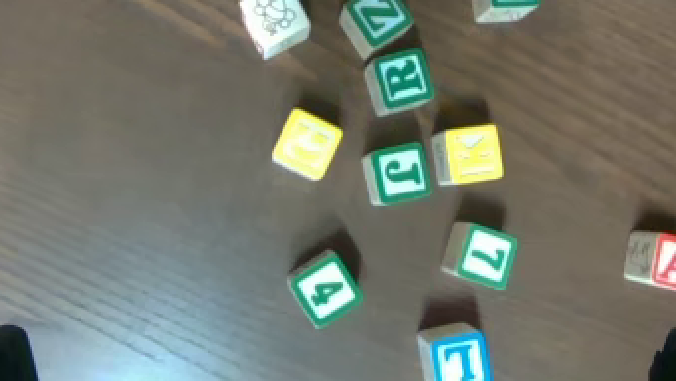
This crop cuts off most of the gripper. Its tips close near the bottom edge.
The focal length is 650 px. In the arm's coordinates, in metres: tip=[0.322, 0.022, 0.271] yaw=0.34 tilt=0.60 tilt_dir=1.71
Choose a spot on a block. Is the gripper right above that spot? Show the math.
Block: at (675, 260)
Going straight down, the gripper lands at: (269, 258)
Error right in the image ≈ 0.230 m
Error up in the image ≈ 0.002 m
Image right, in the arm's axes = (cos(yaw), sin(yaw)) = (cos(0.34), sin(0.34)) = (0.943, 0.333)
Image up, in the arm's axes = (-sin(yaw), cos(yaw)) = (-0.333, 0.943)
Move = error right × image right + error up × image up = 0.230 × (0.943, 0.333) + 0.002 × (-0.333, 0.943) = (0.216, 0.078) m
Goal = tip + move = (0.322, 0.022) + (0.216, 0.078) = (0.538, 0.100) m
Length of the move = √(0.216² + 0.078²) = 0.230 m
Lined up (within 0.02 m)? 0.230 ≥ 0.02, so no
